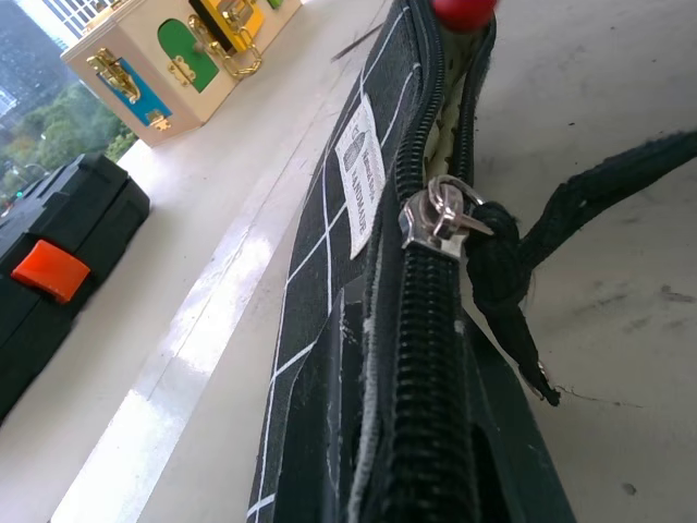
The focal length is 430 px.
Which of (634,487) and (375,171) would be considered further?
(375,171)

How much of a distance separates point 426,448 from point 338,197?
100 millimetres

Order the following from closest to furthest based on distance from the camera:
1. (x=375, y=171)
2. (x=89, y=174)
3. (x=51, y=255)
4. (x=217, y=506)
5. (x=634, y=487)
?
(x=634, y=487) → (x=375, y=171) → (x=217, y=506) → (x=51, y=255) → (x=89, y=174)

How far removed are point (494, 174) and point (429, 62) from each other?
86mm

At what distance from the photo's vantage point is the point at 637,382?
9.8 cm

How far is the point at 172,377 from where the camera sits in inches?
7.43

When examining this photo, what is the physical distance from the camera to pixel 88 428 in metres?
0.20

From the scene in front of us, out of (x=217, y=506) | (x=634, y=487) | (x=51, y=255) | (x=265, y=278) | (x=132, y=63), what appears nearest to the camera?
(x=634, y=487)

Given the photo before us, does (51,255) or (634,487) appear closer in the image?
(634,487)

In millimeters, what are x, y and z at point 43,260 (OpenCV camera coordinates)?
(-187, -3, 261)

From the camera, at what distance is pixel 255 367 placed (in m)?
0.17

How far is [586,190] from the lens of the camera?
0.08 meters

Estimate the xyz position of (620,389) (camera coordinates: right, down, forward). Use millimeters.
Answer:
(63, 29, 99)

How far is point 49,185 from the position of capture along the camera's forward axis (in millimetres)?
316

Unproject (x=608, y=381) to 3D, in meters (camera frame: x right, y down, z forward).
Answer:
(0.062, 0.028, 0.101)

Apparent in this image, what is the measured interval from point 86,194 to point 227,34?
23.3 centimetres

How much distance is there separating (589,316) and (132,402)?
0.19m

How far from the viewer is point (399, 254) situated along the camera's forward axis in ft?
0.20

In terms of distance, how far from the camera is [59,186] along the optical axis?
0.980 ft

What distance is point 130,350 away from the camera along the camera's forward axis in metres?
0.22

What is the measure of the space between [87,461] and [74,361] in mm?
88

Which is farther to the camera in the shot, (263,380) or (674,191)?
(263,380)

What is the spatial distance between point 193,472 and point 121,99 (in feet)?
1.32
